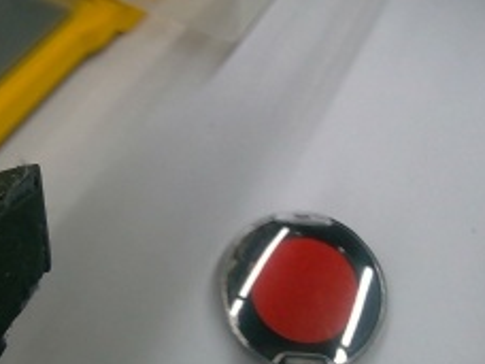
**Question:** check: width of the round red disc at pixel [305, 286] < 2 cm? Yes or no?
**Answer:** no

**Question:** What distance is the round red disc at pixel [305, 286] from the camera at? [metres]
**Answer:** The round red disc at pixel [305, 286] sits about 0.176 m away.

